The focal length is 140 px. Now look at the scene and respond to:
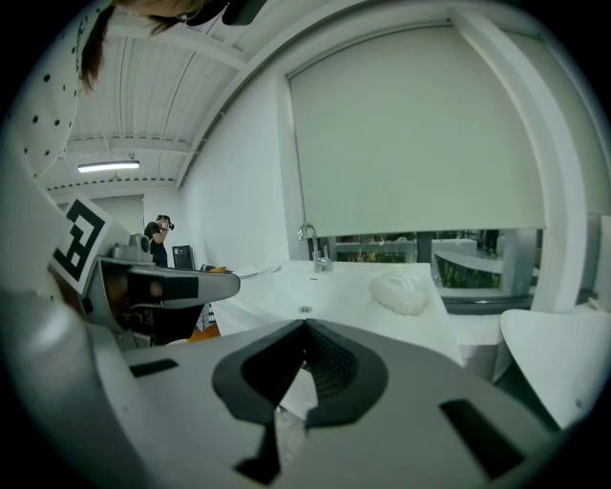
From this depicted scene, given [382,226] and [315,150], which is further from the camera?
[315,150]

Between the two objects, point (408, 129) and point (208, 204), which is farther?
point (208, 204)

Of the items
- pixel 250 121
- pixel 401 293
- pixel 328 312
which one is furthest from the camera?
pixel 250 121

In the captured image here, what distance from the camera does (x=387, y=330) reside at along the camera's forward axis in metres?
0.265

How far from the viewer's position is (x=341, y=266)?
0.723 metres

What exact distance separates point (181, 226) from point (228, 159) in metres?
3.132

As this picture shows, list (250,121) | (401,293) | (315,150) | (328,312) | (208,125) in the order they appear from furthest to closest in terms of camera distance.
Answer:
1. (208,125)
2. (250,121)
3. (315,150)
4. (328,312)
5. (401,293)

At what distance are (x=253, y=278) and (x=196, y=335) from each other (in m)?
0.695

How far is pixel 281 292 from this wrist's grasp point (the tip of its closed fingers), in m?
0.579

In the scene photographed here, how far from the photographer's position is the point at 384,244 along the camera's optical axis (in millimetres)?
1306

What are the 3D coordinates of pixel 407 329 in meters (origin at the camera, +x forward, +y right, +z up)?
(0.253, 0.220, -0.187)

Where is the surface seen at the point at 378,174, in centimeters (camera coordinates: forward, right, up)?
(70.4, 39.3, 38.9)

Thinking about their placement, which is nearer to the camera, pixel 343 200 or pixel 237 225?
pixel 343 200

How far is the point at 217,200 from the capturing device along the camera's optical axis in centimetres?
149.0

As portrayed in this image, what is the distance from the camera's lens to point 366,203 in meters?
0.775

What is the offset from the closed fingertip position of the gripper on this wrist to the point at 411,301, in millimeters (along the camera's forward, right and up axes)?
(192, 267, -89)

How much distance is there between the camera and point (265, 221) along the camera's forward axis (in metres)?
1.017

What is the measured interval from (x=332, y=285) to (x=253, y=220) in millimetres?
829

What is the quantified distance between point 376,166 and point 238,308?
3.039ft

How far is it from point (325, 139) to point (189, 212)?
2958 millimetres

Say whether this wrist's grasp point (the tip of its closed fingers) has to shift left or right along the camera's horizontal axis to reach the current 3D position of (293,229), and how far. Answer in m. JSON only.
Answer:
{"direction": "left", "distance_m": 0.089}

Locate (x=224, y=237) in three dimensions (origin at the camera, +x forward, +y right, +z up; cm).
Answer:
(146.0, -91.7, 7.8)

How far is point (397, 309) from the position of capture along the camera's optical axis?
1.040 feet

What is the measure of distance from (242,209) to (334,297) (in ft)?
3.564

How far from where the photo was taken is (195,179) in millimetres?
2037

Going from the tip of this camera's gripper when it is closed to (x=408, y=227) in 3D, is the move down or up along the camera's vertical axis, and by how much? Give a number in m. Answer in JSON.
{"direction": "up", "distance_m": 0.140}

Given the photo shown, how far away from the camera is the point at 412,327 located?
252 millimetres
